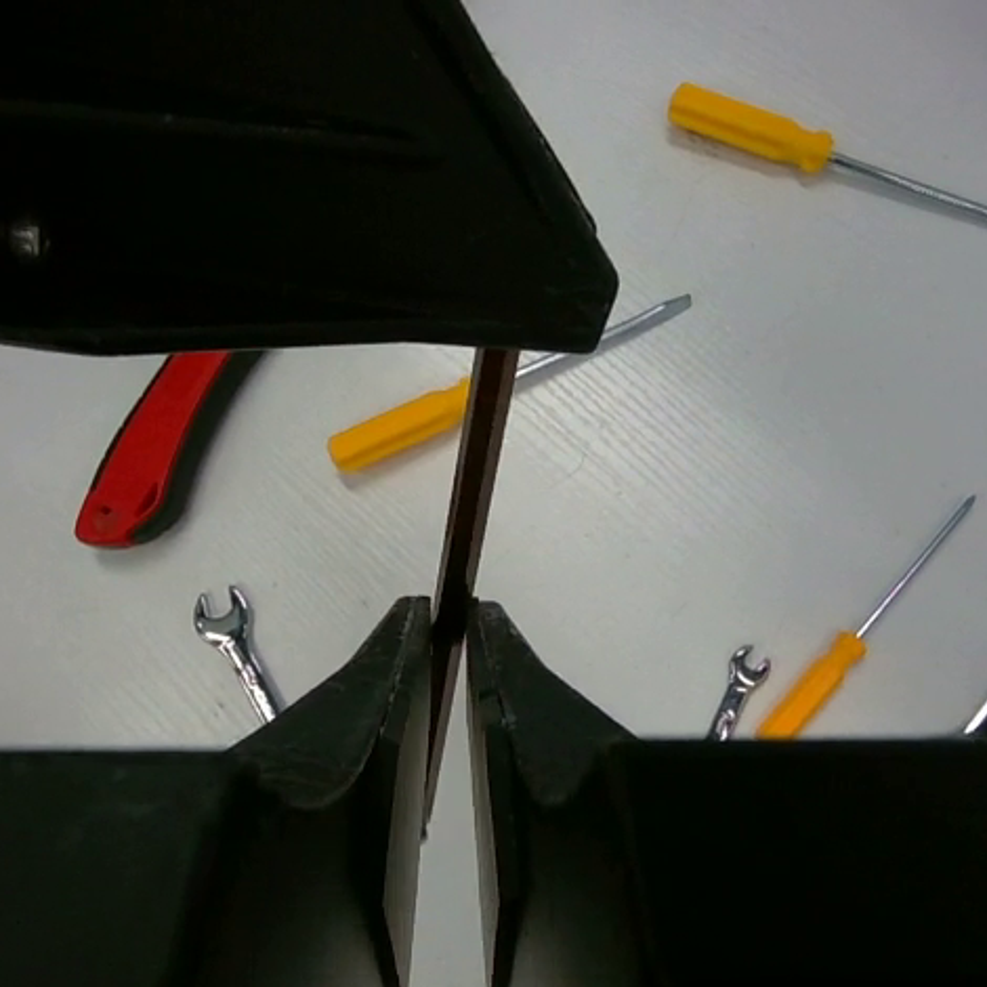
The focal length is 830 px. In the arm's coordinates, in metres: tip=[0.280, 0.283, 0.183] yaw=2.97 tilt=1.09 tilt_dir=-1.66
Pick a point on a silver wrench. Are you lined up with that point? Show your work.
Silver wrench: at (227, 631)
Going straight down, the gripper lands at: (446, 616)
Offset right in the image ≈ -0.123 m
Offset up in the image ≈ 0.011 m
Image right, in the arm's axes = (cos(yaw), sin(yaw)) = (cos(2.97), sin(2.97)) = (-0.985, 0.171)
Image up, in the arm's axes = (-sin(yaw), cos(yaw)) = (-0.171, -0.985)
Move = offset right · image right + offset up · image up = -0.123 · (-0.985, 0.171) + 0.011 · (-0.171, -0.985) = (0.119, -0.032) m
Target = tip + move = (0.280, 0.283) + (0.119, -0.032) = (0.399, 0.251) m
Length of the move = √(0.119² + (-0.032)²) = 0.123 m
Lined up (within 0.02 m)? 0.123 ≥ 0.02, so no
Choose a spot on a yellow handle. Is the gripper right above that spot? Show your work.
Yellow handle: at (698, 110)
Going straight down, the gripper lands at: (446, 616)
Offset right in the image ≈ 0.077 m
Offset up in the image ≈ 0.218 m
Image right, in the arm's axes = (cos(yaw), sin(yaw)) = (cos(2.97), sin(2.97)) = (-0.985, 0.171)
Image up, in the arm's axes = (-sin(yaw), cos(yaw)) = (-0.171, -0.985)
Move = offset right · image right + offset up · image up = 0.077 · (-0.985, 0.171) + 0.218 · (-0.171, -0.985) = (-0.113, -0.202) m
Target = tip + move = (0.280, 0.283) + (-0.113, -0.202) = (0.167, 0.081) m
Length of the move = √((-0.113)² + (-0.202)²) = 0.231 m
Lined up (within 0.02 m)? 0.231 ≥ 0.02, so no
